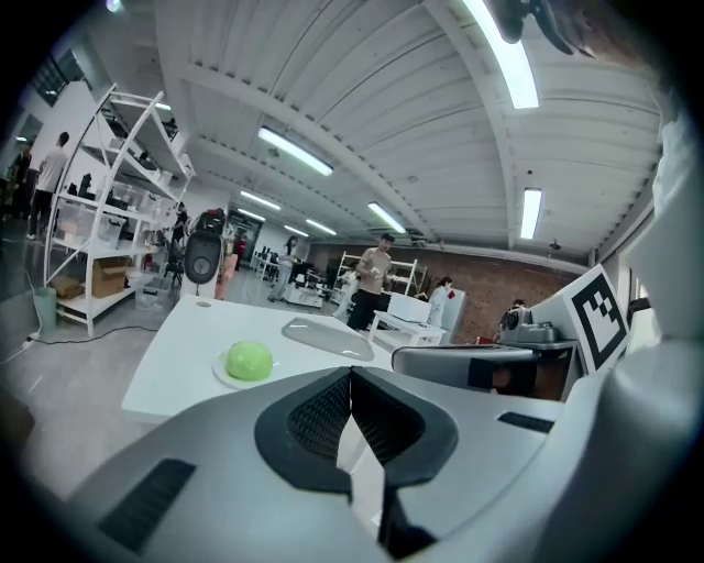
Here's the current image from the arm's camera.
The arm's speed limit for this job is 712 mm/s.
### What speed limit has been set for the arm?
The arm's speed limit is 712 mm/s.

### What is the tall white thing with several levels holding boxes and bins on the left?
It is a shelving rack.

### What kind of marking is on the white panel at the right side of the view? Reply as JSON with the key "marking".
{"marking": "black and white square marker pattern"}

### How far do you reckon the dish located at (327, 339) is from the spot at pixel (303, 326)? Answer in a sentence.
The dish located at (327, 339) and the spot at pixel (303, 326) sit about 0.13m from each other.

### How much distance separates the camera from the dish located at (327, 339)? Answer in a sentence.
By my estimate, the dish located at (327, 339) is 0.68m from the camera.

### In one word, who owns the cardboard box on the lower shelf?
Unknown

